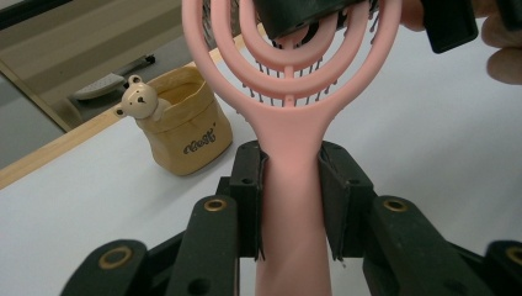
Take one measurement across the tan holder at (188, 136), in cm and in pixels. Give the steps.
Physical span ≈ 9.9 cm
Edges: (160, 77), (204, 165)
Span in pixels = √((204 − 160)² + (165 − 77)²) = 98 px
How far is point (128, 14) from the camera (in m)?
1.239
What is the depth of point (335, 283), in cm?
17.3
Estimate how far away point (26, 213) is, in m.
0.291
